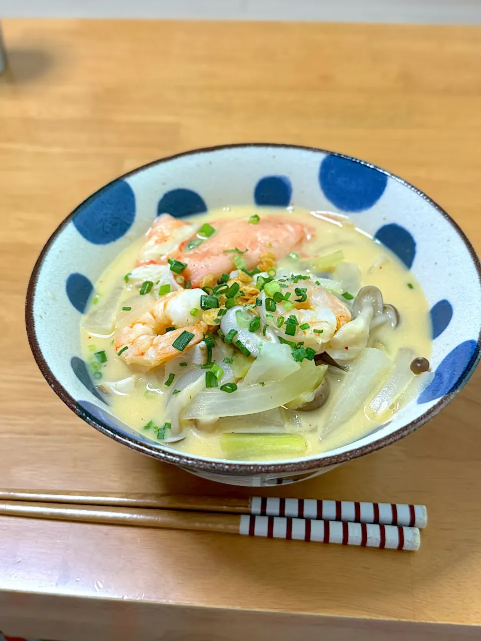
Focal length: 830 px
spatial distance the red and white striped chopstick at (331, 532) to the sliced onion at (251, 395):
66 mm
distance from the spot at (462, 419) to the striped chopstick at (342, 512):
79 mm
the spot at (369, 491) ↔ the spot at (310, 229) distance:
147 mm
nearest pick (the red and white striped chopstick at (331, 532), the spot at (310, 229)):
the red and white striped chopstick at (331, 532)
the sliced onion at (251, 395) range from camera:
343 mm
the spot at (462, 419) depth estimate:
389 mm
